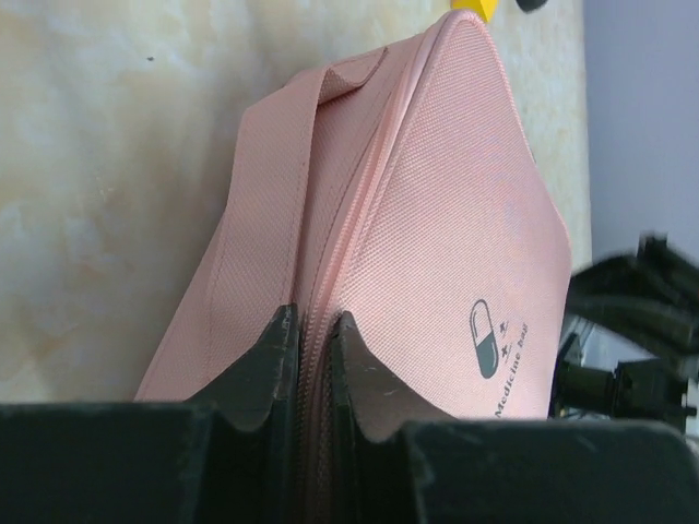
Depth estimate for the surface at column 109, row 190, please. [metres] Format: JSON -> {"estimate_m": 0.179}
How far into the scene is the surface at column 367, row 275, counting from the camera? [metres] Format: JSON -> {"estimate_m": 0.155}
Estimate the distance that separates the surface at column 443, row 123 and the surface at column 367, row 275. [metres] Format: JSON -> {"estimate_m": 0.073}
closer one? the surface at column 483, row 218 / the surface at column 607, row 250
Format: JSON -> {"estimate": "surface at column 483, row 218"}
Is the surface at column 443, row 123 nearer to the camera than the surface at column 532, row 335, or the other way round? Format: JSON -> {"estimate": "surface at column 443, row 123"}
Distance, the surface at column 607, row 250 to the surface at column 109, row 190? [metres] Format: JSON -> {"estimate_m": 0.904}
Need depth of the surface at column 620, row 31 from the camera. [metres] Format: JSON -> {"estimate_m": 0.759}
